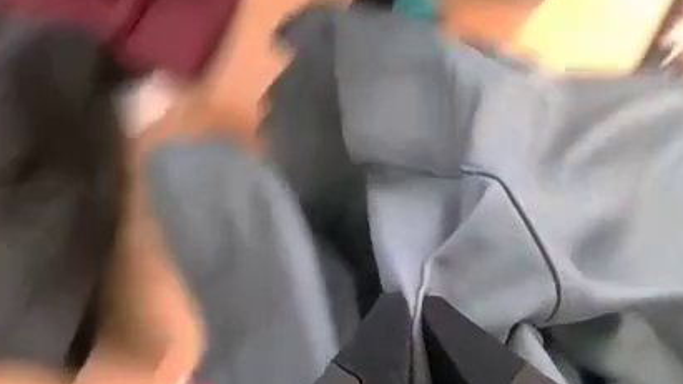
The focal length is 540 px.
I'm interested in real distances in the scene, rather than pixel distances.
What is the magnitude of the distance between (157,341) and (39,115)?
0.579 feet

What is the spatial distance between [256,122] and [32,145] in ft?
0.495

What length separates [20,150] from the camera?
360 millimetres

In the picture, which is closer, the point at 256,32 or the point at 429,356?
the point at 429,356

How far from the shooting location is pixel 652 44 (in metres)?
0.356

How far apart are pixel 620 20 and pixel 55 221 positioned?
0.399m

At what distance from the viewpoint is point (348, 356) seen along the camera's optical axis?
0.076 m

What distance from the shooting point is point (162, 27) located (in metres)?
0.422

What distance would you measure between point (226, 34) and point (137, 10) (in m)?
0.068

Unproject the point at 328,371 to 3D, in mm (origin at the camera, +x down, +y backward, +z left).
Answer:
(24, -71, 2)

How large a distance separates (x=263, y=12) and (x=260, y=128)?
0.312 feet

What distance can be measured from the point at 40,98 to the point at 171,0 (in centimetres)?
12.2

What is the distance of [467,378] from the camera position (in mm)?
68

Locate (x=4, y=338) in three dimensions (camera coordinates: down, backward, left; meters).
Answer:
(0.089, -0.326, 0.204)

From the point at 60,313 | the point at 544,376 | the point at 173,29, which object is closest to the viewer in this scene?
the point at 544,376

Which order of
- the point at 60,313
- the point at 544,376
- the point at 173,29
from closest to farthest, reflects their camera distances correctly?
the point at 544,376 < the point at 60,313 < the point at 173,29

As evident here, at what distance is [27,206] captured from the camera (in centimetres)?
35.3

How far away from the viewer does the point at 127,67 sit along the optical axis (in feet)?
1.440

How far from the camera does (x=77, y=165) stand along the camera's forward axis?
15.32 inches

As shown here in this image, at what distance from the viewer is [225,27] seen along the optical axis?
1.426ft

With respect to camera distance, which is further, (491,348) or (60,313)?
(60,313)

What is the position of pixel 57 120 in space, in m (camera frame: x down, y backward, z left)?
(-0.049, -0.385, 0.198)
